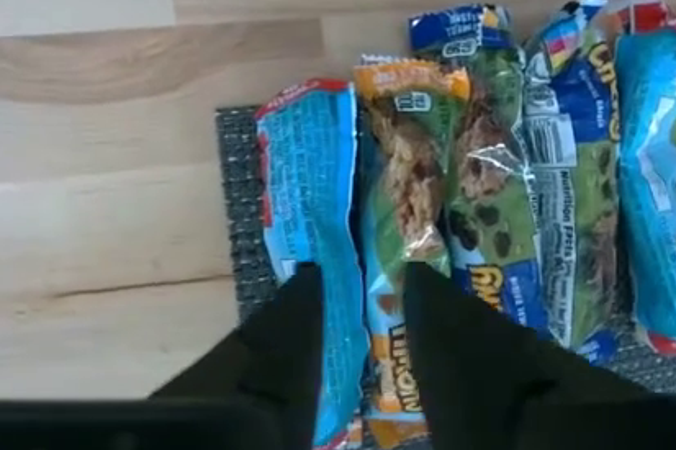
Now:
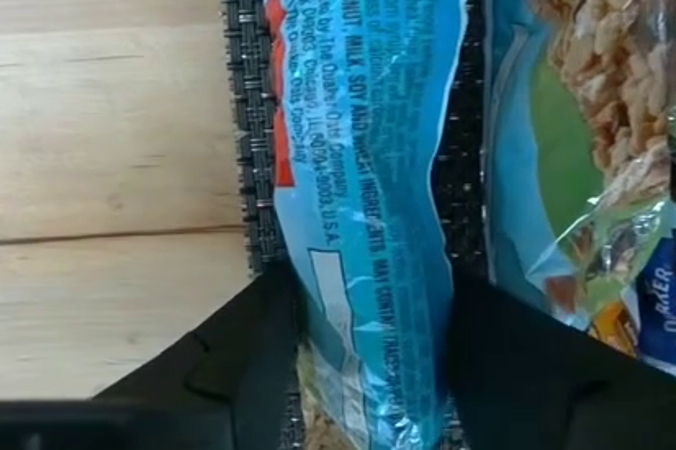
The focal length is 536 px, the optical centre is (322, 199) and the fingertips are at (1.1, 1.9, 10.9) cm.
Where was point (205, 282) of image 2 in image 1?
[208, 310]
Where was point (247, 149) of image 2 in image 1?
[234, 231]
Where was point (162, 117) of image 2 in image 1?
[184, 215]
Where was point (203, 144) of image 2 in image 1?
[208, 229]
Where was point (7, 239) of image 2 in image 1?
[93, 289]
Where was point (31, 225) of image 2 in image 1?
[108, 280]
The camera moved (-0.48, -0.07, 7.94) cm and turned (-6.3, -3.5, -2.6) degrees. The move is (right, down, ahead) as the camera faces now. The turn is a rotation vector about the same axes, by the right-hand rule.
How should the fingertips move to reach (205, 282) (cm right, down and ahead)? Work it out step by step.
In image 1: (208, 310)
Lens distortion: small
Corrected for the turn = (208, 310) rotated by (6.3, 3.5, 2.6) degrees = (240, 244)
Disparity in y = 244 − 282 = -38 px
Pixels from centre = 244 − 199 = 45 px
Depth = (focal length × move down − pixels from centre × move ahead) ÷ disparity = (536 × (-0.07) − 45 × 7.94) ÷ (-38) = (-37.52 − 357.3) ÷ (-38) = -394.82 ÷ (-38) = 10.4 cm
Right of the camera = (x − centre x) × depth ÷ focal length = (205 − 322) × 10.4 ÷ 536 = -2.3 cm
Down from the camera = (y − centre y) × depth ÷ focal length = (282 − 199) × 10.4 ÷ 536 = 1.6 cm
From the fingertips = (right, down, depth) − fingertips = (-2.3, 1.6, 10.4) − (1.1, 1.9, 10.9) = (-3.4, -0.3, -0.5) cm
Between the fingers? maybe
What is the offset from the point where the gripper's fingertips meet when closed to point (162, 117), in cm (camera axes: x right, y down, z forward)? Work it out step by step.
In image 1: (184, 215)
Lens distortion: small
Corrected for the turn = (184, 215) rotated by (6.3, 3.5, 2.6) degrees = (219, 151)
Disparity in x = 219 − 162 = 57 px
Pixels from centre = 219 − 322 = -103 px
Depth = (focal length × move right − pixels from centre × move ahead) ÷ disparity = (536 × (-0.48) − (-103) × 7.94) ÷ 57 = (-257.28 − (-817.82)) ÷ 57 = 560.54 ÷ 57 = 9.8 cm
Right of the camera = (x − centre x) × depth ÷ focal length = (162 − 322) × 9.8 ÷ 536 = -2.9 cm
Down from the camera = (y − centre y) × depth ÷ focal length = (117 − 199) × 9.8 ÷ 536 = -1.5 cm
From the fingertips = (right, down, depth) − fingertips = (-2.9, -1.5, 9.8) − (1.1, 1.9, 10.9) = (-4.0, -3.4, -1.1) cm
Between the fingers? no
